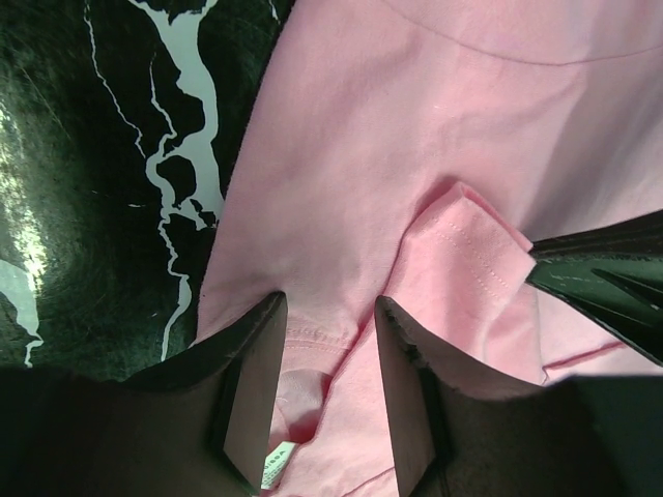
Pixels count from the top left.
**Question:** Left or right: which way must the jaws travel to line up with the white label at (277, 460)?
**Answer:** left

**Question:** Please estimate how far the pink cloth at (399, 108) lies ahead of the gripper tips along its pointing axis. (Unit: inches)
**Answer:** 1.6 in

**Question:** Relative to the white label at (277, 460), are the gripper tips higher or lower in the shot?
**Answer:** higher

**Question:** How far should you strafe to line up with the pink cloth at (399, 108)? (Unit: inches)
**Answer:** 0.9 in right

